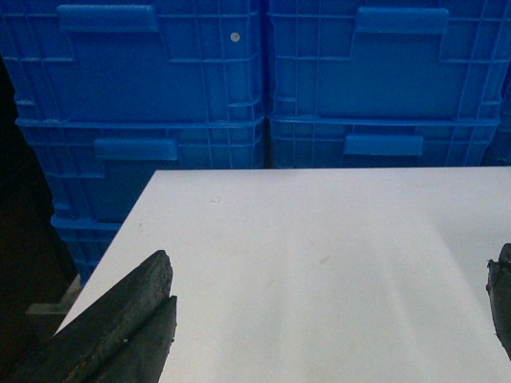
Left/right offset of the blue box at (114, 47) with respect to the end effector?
The lateral shift required before the jaws line up with the blue box at (114, 47) is 0.215 m to the left.
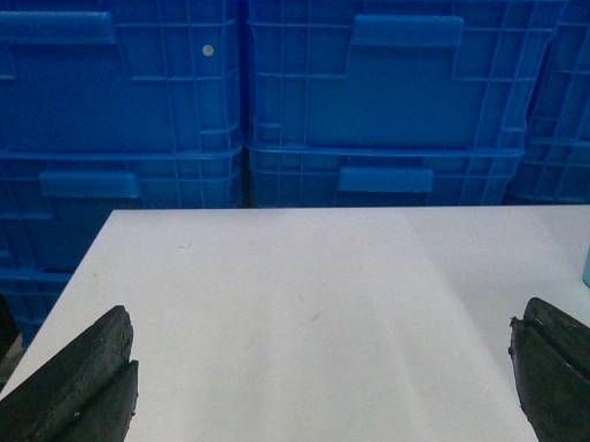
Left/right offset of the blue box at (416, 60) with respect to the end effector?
The lateral shift required before the jaws line up with the blue box at (416, 60) is 0.124 m to the right.
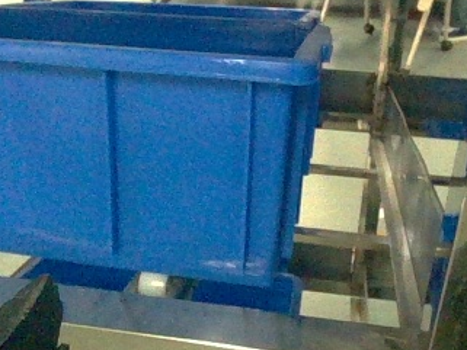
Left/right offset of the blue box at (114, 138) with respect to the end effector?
The lateral shift required before the jaws line up with the blue box at (114, 138) is 0.109 m to the left.
